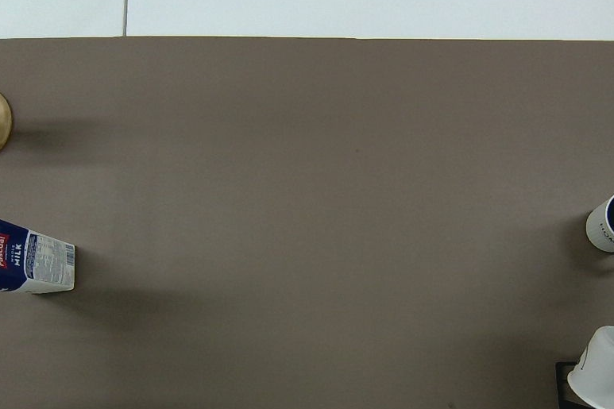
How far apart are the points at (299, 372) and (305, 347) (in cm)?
3.8
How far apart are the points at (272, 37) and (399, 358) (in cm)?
56.0
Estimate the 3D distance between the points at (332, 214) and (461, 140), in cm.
24.0
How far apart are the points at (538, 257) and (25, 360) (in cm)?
81.4
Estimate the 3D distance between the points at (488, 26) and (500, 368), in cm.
56.1
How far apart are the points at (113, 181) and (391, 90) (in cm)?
47.3
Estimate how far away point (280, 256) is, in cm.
85.6
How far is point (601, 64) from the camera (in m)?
0.89
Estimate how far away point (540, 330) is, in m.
0.85
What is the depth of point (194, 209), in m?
0.87
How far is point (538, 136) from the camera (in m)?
0.88
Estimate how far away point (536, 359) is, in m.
0.84
